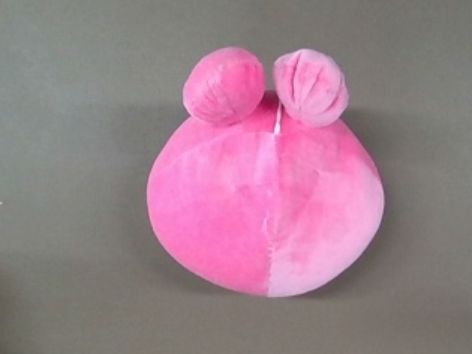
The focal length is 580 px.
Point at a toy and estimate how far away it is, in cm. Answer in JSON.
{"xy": [265, 192], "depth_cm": 40.6}
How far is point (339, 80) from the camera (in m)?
0.379
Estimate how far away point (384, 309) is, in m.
0.561
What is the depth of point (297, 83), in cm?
37.7
